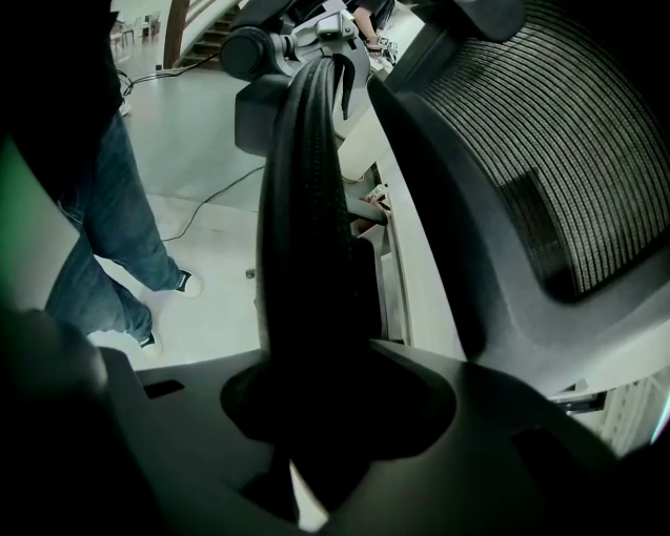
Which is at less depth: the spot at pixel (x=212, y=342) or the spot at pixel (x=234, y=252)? The spot at pixel (x=212, y=342)
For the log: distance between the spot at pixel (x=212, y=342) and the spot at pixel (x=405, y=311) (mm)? 1032 millimetres
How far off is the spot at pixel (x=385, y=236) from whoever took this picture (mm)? 921 millimetres
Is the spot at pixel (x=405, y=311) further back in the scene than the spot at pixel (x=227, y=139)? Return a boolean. False
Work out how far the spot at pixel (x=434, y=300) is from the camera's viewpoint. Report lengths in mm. 650 millimetres
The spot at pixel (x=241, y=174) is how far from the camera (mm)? 764 millimetres
